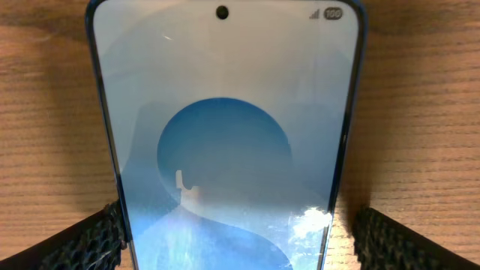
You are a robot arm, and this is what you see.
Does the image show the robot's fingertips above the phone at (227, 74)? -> No
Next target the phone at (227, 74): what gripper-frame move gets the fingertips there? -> Left 0 cm / up 6 cm / back 0 cm
